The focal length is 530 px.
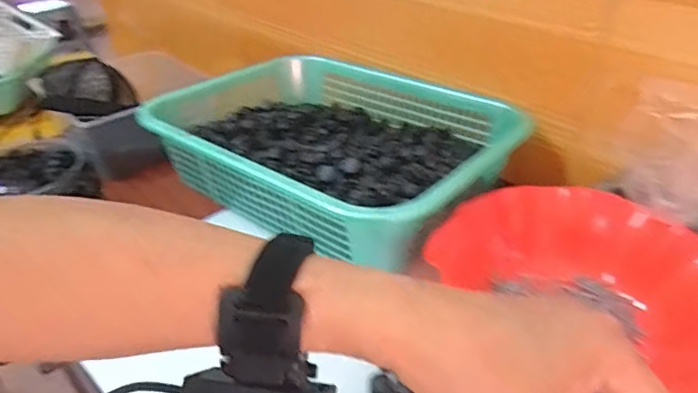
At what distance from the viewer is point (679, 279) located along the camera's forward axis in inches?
17.38

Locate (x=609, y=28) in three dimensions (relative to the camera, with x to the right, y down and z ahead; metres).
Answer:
(0.252, -0.162, 0.516)

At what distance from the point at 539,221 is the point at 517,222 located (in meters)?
0.021

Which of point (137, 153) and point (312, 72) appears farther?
point (137, 153)

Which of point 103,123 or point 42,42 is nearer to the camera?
point 103,123

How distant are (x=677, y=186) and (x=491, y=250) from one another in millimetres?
165

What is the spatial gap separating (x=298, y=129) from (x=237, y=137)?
75 mm

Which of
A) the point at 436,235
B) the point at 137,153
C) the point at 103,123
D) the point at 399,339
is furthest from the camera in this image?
the point at 137,153

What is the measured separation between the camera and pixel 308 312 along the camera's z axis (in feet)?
0.736

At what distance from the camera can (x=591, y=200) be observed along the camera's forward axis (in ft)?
1.645

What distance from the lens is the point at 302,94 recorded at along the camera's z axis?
793 millimetres

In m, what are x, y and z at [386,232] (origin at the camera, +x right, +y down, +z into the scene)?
(0.032, 0.031, 0.449)

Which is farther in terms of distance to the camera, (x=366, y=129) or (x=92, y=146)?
(x=92, y=146)

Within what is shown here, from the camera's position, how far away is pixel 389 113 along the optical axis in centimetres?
72.1

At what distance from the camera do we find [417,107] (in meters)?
0.697

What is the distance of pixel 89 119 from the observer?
3.476 ft

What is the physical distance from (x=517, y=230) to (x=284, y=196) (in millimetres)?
224

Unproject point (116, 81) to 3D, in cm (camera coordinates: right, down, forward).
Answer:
(-46.4, -23.0, 106.2)

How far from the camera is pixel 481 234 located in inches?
19.44

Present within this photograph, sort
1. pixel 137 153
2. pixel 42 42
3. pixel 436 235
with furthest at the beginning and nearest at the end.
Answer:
pixel 42 42 → pixel 137 153 → pixel 436 235

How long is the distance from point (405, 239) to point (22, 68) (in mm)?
1321

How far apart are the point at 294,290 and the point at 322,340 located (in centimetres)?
2.5

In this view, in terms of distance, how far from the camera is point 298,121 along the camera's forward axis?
0.648 m
